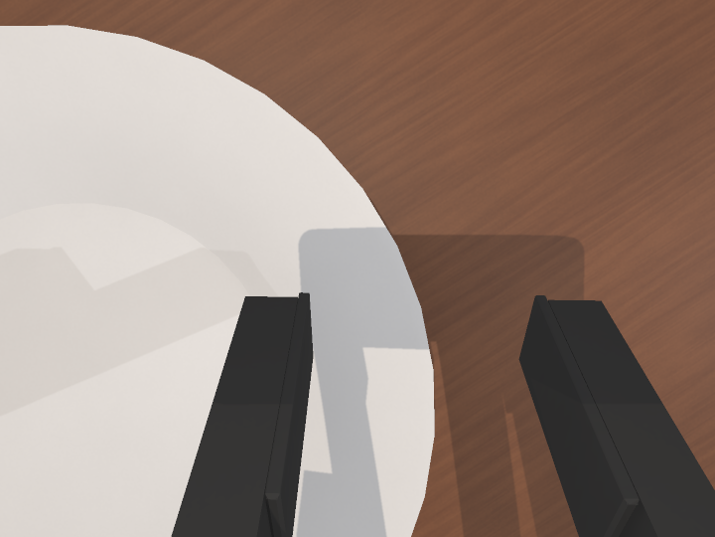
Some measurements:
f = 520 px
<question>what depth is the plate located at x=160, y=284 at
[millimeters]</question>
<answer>Roughly 140 millimetres.</answer>
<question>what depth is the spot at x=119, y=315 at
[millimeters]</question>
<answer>Roughly 140 millimetres.</answer>
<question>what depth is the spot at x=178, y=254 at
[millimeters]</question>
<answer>Roughly 140 millimetres.</answer>
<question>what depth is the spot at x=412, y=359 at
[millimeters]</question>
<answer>Roughly 129 millimetres.</answer>
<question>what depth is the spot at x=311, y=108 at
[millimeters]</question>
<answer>Roughly 143 millimetres.</answer>
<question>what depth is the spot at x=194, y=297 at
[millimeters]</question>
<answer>Roughly 141 millimetres.</answer>
